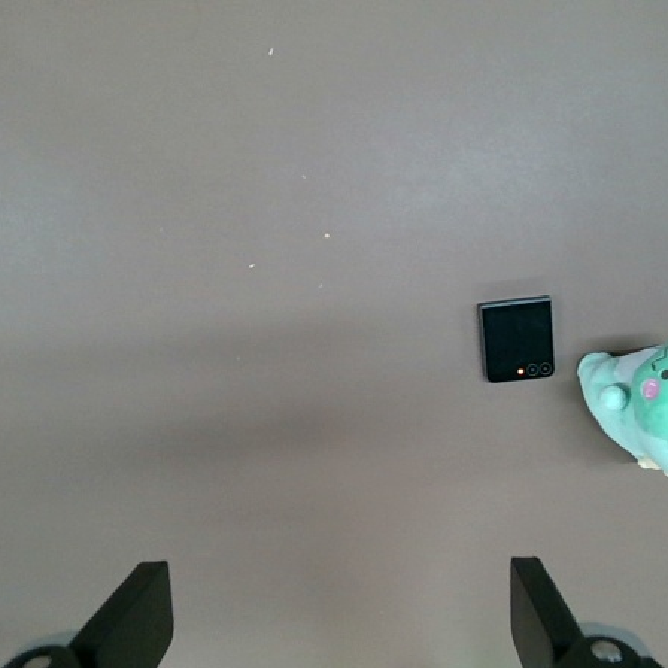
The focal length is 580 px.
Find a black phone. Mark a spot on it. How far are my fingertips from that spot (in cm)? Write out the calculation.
Where the fingertips would meet: pixel (341, 570), depth ≈ 16.4 cm
Black phone: pixel (516, 327), depth ≈ 58.3 cm
Ahead = object depth − fingertip depth = 58.3 − 16.4 = 41.9 cm
Right of the fingertips ≈ 15.0 cm
Down from the fingertips ≈ -9.3 cm
Straight-line distance = √(ahead² + right² + down²) = √(41.9² + 15.0² + (-9.3)²) = 45.5 cm
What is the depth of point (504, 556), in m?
0.649
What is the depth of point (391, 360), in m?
0.606
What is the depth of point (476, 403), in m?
0.614
